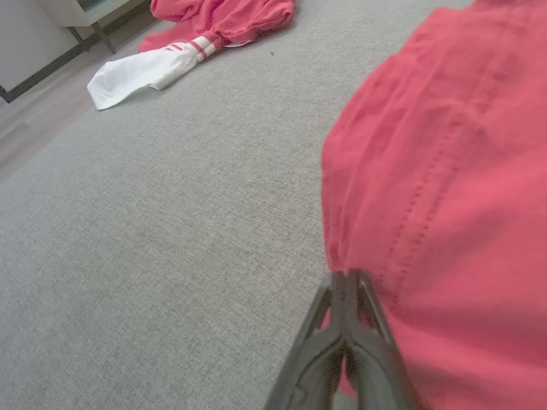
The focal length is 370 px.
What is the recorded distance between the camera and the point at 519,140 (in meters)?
0.085

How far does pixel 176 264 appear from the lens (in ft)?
0.629

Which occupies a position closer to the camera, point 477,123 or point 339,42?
point 477,123

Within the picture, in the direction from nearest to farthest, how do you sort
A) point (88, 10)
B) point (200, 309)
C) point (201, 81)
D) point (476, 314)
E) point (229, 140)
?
point (476, 314) → point (200, 309) → point (229, 140) → point (201, 81) → point (88, 10)

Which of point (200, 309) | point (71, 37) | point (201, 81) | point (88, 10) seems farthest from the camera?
point (71, 37)

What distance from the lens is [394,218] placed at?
89 millimetres

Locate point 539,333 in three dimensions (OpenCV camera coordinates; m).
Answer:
(0.054, 0.026, 0.064)

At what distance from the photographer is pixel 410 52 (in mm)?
115

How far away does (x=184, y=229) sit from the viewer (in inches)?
8.14

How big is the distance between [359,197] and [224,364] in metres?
0.089

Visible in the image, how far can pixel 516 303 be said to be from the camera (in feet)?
0.222

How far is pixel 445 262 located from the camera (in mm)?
80

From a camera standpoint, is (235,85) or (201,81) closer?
(235,85)

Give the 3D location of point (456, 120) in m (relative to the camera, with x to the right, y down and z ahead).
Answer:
(0.047, -0.022, 0.092)

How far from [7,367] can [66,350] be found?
4.8cm

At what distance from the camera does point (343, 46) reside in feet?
0.905

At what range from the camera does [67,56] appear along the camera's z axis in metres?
2.190

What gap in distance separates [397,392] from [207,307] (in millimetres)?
118

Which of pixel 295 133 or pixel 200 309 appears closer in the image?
pixel 200 309

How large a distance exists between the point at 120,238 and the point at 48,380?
0.080 metres

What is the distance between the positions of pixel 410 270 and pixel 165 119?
0.263 meters

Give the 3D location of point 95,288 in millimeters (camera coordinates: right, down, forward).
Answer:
(-94, 46, 213)
